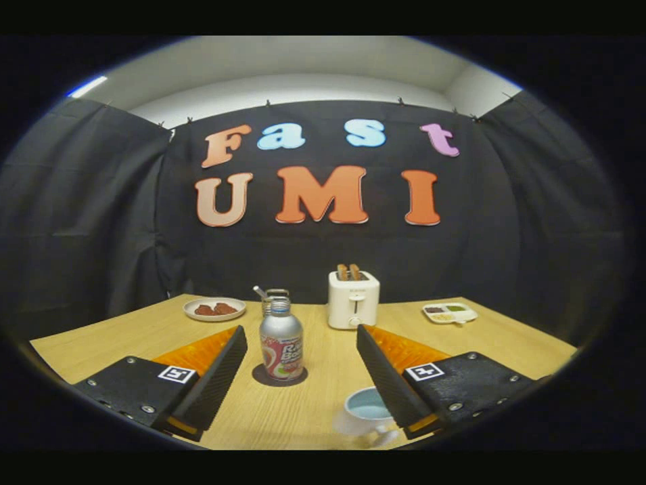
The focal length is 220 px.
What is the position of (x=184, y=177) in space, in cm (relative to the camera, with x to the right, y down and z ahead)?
(-76.5, -43.5, 102.5)

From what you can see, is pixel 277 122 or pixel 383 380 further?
pixel 277 122

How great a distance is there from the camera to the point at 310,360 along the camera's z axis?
41.3 cm

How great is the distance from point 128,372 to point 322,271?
91.8 cm

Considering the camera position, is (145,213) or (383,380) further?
(145,213)

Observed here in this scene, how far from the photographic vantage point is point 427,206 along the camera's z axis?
0.889m

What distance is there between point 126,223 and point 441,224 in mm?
1569

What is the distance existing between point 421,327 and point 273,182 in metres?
0.894

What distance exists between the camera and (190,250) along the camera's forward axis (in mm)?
1053

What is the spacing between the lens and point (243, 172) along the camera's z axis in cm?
99.2

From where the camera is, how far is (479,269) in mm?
864

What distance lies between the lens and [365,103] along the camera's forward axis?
919 mm

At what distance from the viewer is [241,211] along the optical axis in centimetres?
100.1

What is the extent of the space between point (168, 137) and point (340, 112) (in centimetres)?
107.9

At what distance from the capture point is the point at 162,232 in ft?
3.445

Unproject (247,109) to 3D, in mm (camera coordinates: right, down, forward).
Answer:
(-388, -866, 976)
